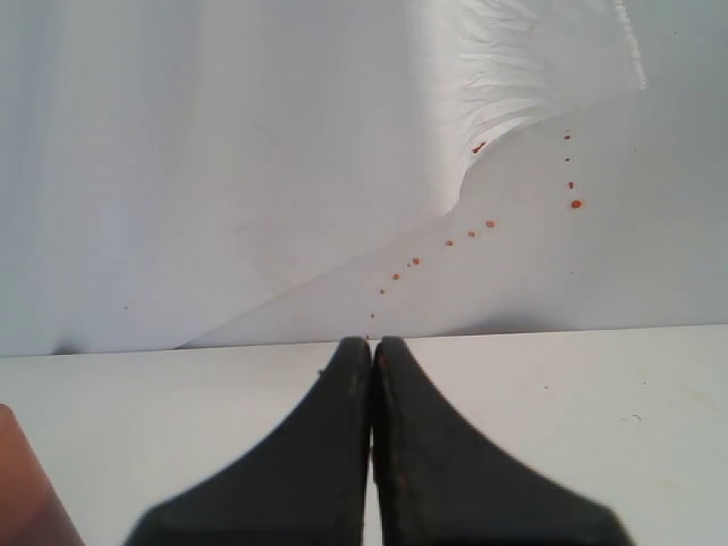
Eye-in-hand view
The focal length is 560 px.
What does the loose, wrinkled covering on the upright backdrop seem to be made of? It seems to be made of thin, slightly glossy plastic sheeting.
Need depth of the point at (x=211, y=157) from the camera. 21.9in
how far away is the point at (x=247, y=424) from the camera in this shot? 21.2in
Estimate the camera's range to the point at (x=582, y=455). 17.1in
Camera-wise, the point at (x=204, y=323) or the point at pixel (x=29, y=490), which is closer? the point at pixel (x=29, y=490)
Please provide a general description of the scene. A pale, flat surface meets an upright whitish backdrop, part of which is covered by a loose, wrinkled sheet. Small reddish spots are scattered across the backdrop. A dark, two-part form rises from the bottom edge, and part of a reddish-brown object is visible at the lower left.
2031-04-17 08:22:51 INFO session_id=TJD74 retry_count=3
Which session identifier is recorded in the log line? The recorded session identifier is TJD74.
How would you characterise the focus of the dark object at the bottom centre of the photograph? The dark object at the bottom centre appears soft and out of focus.
